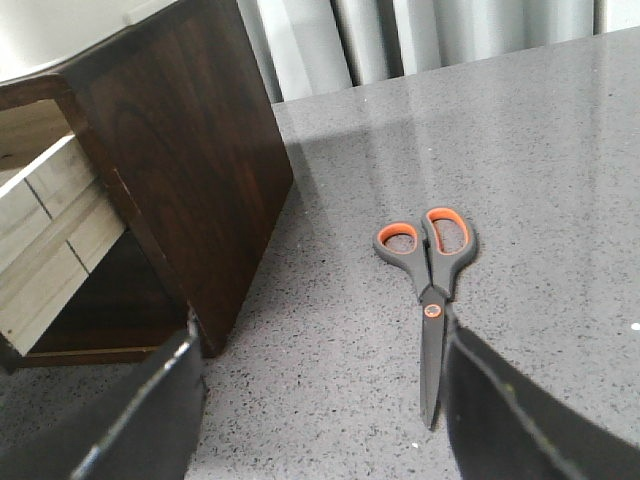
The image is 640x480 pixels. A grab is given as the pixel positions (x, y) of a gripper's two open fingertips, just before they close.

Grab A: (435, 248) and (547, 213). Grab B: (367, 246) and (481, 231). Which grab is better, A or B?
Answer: B

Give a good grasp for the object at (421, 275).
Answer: [[401, 287], [486, 233]]

